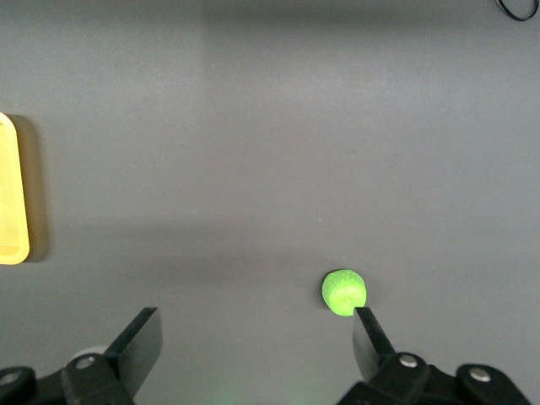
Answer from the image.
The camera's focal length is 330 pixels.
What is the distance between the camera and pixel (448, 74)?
about 52.4 cm
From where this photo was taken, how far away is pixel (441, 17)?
about 50.7 cm
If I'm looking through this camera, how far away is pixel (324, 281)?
about 58.8 cm
